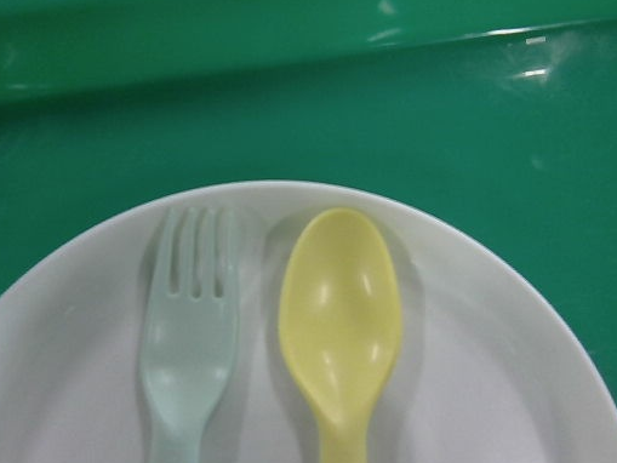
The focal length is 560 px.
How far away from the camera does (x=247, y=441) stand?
0.15 metres

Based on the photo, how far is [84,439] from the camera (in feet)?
0.51

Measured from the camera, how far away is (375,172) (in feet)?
0.55

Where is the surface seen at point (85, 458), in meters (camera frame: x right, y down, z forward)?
(-0.061, 0.062, 0.154)

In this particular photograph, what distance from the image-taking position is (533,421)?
0.15 meters

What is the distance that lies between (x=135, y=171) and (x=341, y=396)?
0.09 metres

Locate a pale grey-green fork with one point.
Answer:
[188, 337]

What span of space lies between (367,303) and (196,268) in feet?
0.15

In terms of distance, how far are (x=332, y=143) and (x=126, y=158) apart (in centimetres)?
6.1

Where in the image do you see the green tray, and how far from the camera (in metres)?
[416, 118], 0.170 metres

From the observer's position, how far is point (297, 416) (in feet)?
0.51

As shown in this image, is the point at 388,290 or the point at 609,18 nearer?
the point at 388,290

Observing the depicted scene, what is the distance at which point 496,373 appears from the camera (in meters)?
0.15

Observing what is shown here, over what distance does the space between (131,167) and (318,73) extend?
6.2 cm

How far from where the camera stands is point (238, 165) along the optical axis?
0.17m

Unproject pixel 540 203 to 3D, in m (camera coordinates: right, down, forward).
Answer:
(0.070, -0.009, 0.168)

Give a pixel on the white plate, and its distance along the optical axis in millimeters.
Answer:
[501, 396], 155 millimeters

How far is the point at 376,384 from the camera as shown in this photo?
0.487 ft

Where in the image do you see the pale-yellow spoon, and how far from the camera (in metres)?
(342, 324), 0.151 metres
